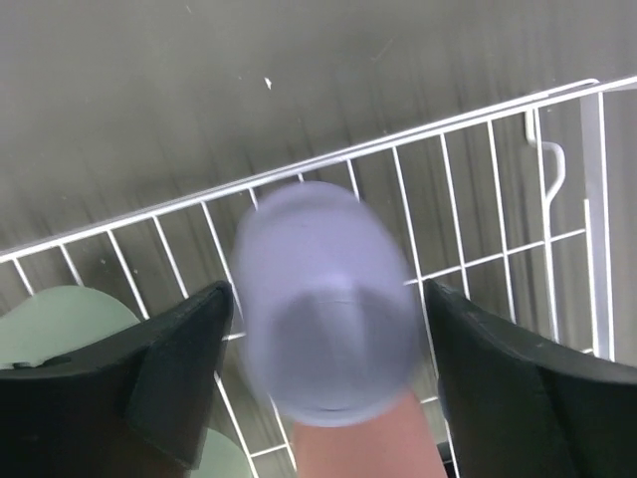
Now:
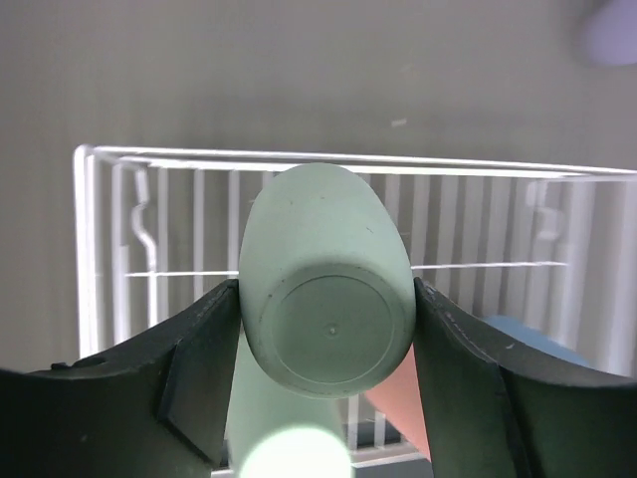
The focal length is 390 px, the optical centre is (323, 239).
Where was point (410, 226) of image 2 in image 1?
hidden
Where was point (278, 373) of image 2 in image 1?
moved
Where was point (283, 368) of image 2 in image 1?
moved
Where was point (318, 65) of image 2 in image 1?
[109, 38]
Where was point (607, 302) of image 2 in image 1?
out of view
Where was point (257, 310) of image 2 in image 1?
moved
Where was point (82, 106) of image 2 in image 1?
out of view
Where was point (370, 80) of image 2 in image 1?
[199, 30]
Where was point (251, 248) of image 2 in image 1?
moved
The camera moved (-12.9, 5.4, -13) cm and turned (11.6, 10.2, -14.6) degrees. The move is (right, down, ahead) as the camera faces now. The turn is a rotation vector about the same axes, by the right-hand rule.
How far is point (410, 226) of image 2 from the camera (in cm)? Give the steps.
Match in image 1: hidden, so can't triangulate
Estimated depth ≈ 38.5 cm
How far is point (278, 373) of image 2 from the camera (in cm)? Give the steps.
Match in image 1: it moved, so can't triangulate
Estimated depth ≈ 12.4 cm
